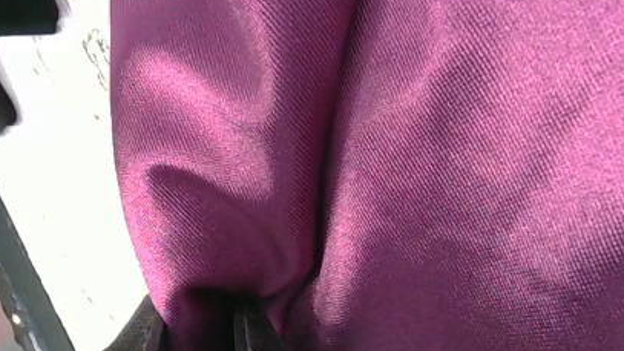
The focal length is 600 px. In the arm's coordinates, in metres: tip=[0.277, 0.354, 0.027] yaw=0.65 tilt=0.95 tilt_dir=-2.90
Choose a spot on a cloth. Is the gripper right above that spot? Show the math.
Cloth: at (416, 109)
Spot straight below the gripper: (223, 298)
Offset right in the picture: about 0.046 m
Offset up in the picture: about 0.062 m
Picture right, in the arm's axes = (cos(yaw), sin(yaw)) = (cos(0.65), sin(0.65)) = (0.796, 0.605)
Picture up, in the arm's axes = (-sin(yaw), cos(yaw)) = (-0.605, 0.796)
Move = offset right * picture right + offset up * picture up = 0.046 * (0.796, 0.605) + 0.062 * (-0.605, 0.796) = (-0.001, 0.077) m
Goal = tip + move = (0.277, 0.354) + (-0.001, 0.077) = (0.276, 0.431) m
Length of the move = sqrt((-0.001)^2 + 0.077^2) = 0.077 m
Lined up (within 0.02 m)? 0.077 >= 0.02, so no
